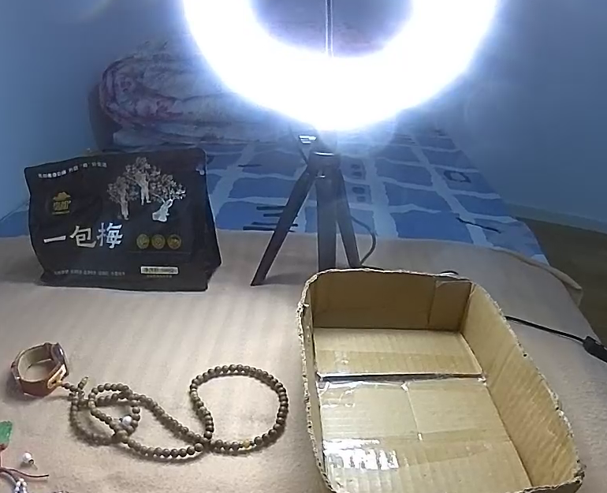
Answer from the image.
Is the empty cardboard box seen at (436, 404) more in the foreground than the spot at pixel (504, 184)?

Yes.

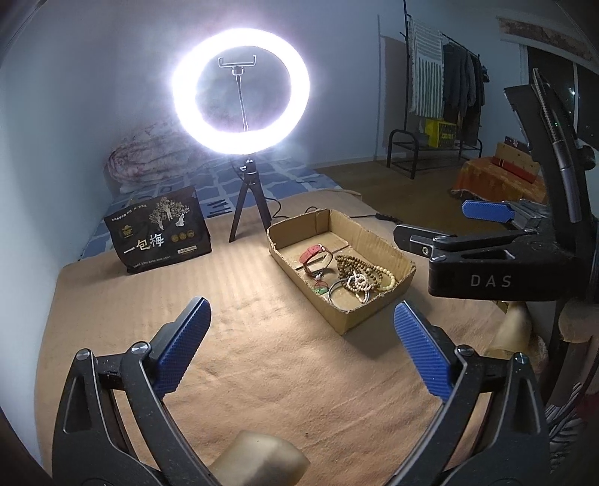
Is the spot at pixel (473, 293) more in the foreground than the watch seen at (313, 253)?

Yes.

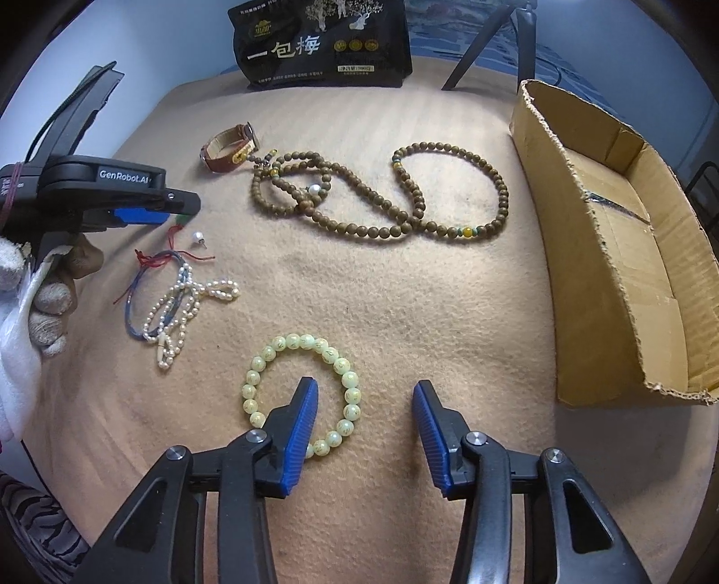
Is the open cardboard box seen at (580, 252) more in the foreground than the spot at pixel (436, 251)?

Yes.

